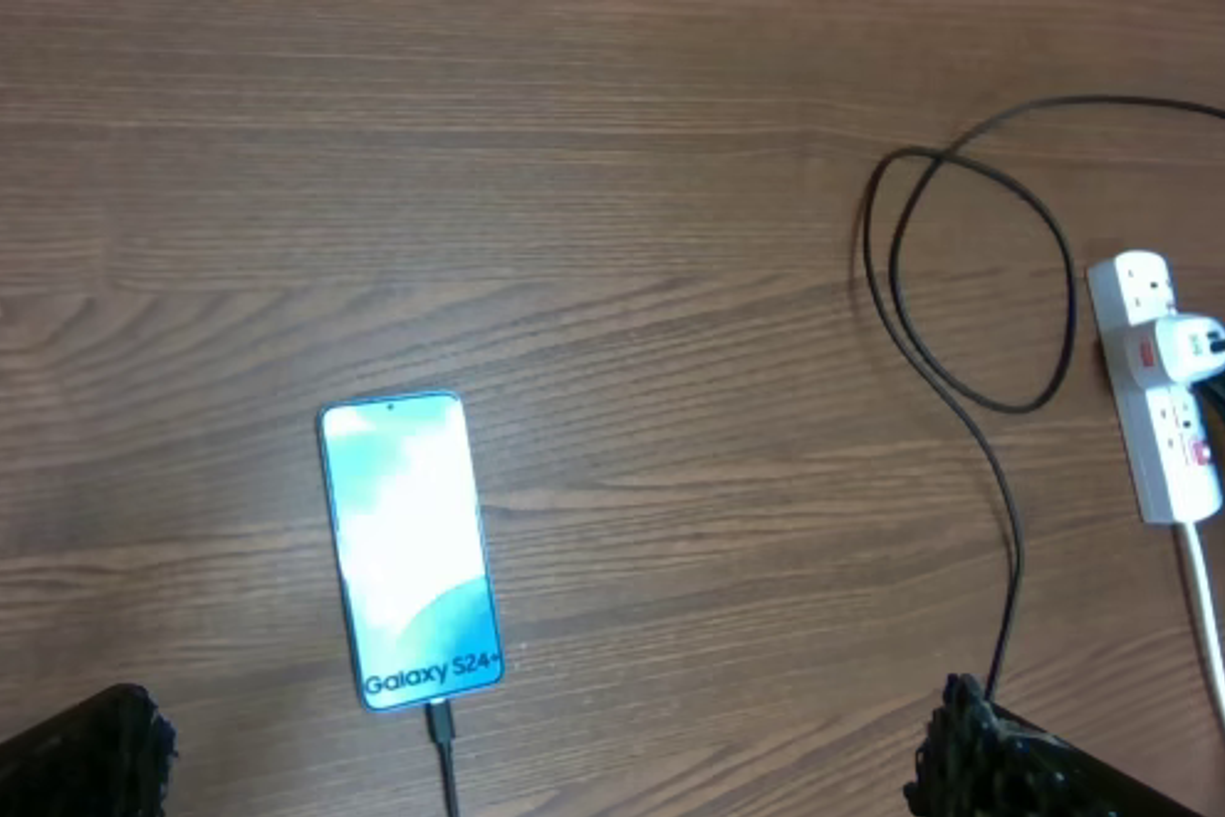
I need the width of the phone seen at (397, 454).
Roughly 7.6 centimeters.
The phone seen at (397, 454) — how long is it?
15.8 centimeters or so.
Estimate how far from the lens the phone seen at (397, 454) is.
Roughly 42.3 centimeters from the viewpoint.
